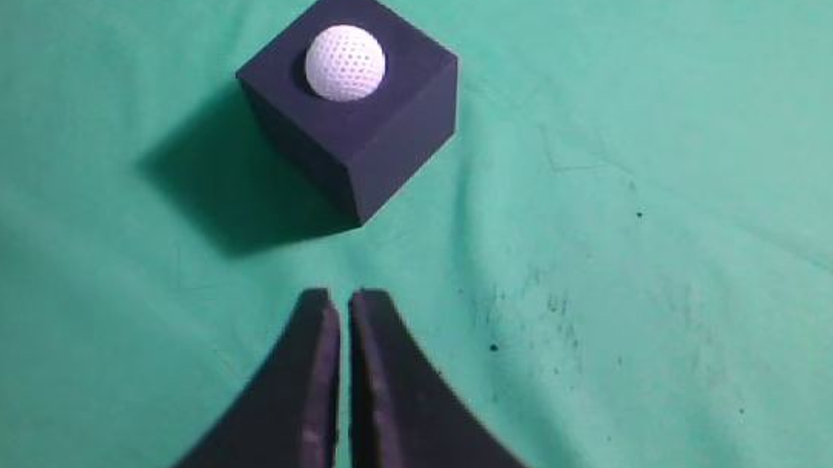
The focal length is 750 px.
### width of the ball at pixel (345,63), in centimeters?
around 4.0 centimeters

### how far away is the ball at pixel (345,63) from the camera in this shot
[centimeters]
around 36.7 centimeters

